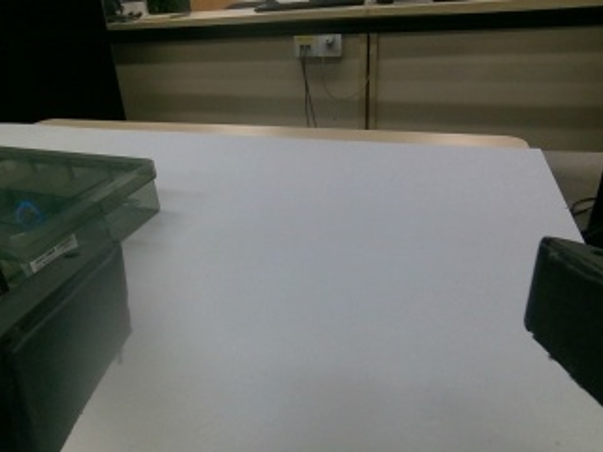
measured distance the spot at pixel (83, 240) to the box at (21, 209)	0.05 m
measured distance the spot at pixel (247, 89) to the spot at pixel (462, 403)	1.59 m
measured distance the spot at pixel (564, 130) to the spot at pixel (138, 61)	1.65 m
